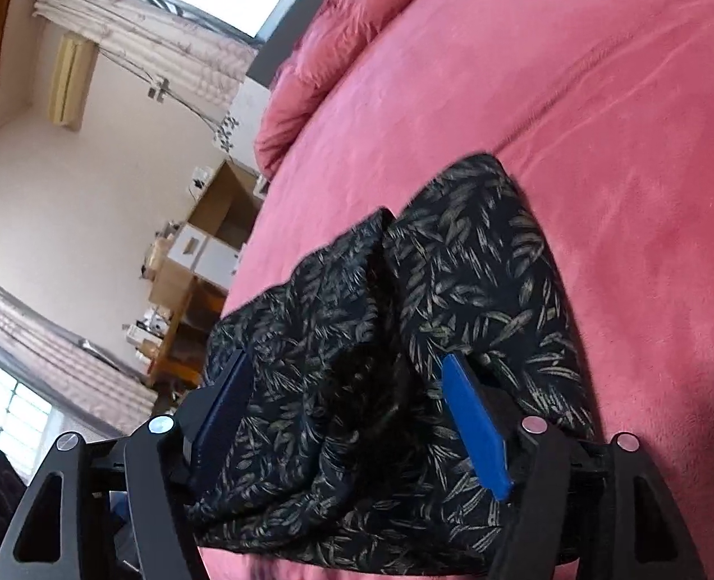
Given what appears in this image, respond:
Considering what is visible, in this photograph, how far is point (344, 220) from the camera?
0.349 metres

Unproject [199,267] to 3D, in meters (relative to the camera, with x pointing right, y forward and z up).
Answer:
(-0.828, 1.697, 0.110)

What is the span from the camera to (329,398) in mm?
133

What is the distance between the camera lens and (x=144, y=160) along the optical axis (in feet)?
6.943

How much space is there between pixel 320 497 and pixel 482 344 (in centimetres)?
9.0

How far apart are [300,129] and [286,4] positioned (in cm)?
110.6

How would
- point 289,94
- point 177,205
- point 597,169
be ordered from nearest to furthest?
point 597,169 < point 289,94 < point 177,205

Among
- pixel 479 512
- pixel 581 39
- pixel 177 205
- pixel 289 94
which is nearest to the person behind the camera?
pixel 479 512

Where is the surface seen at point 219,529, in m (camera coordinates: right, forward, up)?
(-0.079, 0.157, -0.142)

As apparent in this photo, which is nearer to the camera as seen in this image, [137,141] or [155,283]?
[155,283]

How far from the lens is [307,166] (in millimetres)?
676

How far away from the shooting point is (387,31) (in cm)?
76.7

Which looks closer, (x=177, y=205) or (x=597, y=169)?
(x=597, y=169)

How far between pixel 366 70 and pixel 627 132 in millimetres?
729

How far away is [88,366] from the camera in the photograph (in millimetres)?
1277

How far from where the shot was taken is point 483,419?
0.081 meters

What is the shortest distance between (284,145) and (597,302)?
4.120 feet

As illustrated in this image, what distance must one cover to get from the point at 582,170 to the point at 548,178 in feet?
0.068

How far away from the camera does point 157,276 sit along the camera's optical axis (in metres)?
1.696

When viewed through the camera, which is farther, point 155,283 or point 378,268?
point 155,283

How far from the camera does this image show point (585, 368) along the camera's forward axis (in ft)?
0.322

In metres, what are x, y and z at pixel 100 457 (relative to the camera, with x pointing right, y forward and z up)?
(-0.064, 0.062, -0.044)

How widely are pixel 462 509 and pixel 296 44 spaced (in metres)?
1.952
